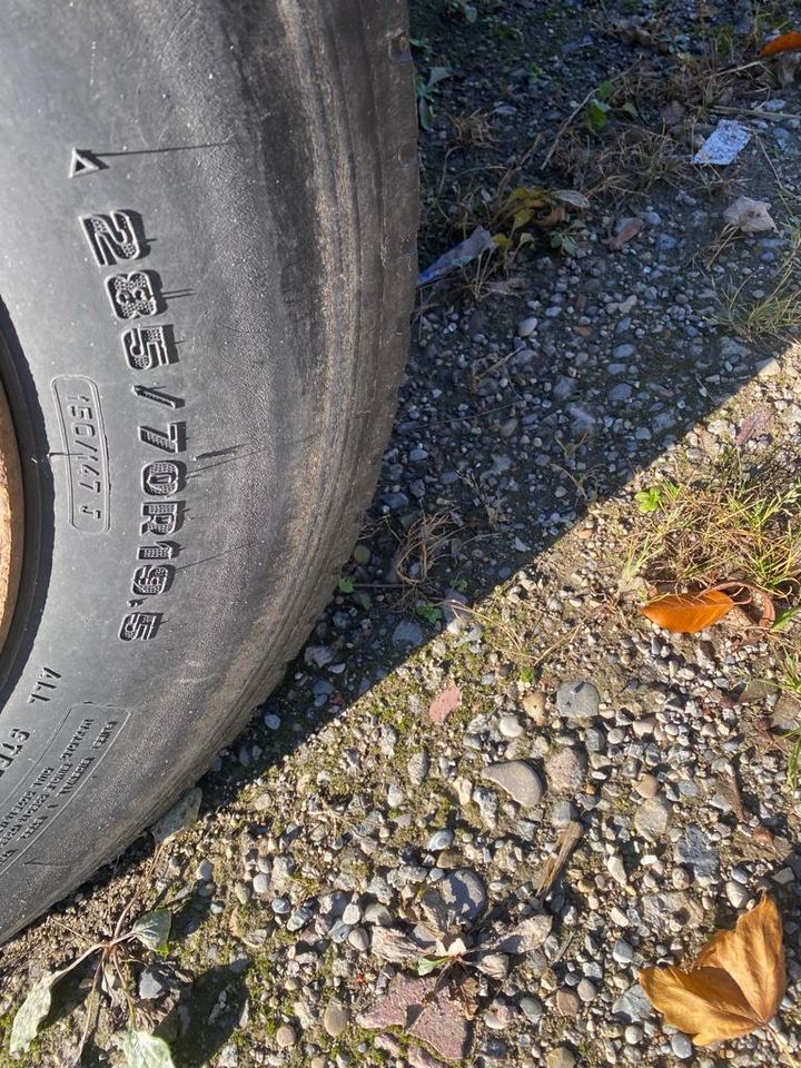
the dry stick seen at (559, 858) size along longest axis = 49 mm
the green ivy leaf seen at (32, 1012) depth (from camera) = 808 mm
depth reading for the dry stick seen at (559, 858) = 802 mm
